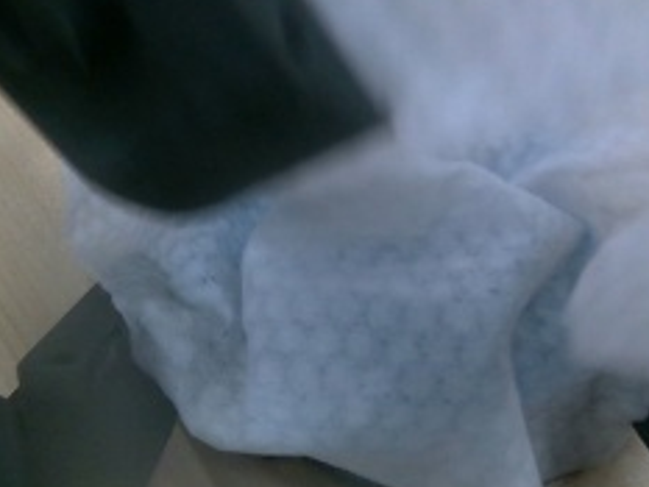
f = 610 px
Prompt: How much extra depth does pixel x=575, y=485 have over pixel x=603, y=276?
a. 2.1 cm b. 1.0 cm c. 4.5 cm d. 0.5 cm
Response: a

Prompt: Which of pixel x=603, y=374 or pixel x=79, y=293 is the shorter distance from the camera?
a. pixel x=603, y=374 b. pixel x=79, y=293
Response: a

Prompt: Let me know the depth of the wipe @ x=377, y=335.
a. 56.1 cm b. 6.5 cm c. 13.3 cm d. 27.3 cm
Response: b

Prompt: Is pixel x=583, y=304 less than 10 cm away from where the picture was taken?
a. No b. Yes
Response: b

